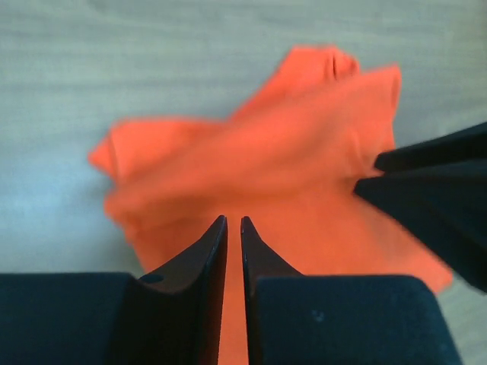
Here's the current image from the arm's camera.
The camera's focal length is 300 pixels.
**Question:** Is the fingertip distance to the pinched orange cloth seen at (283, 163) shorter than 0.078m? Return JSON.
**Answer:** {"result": true}

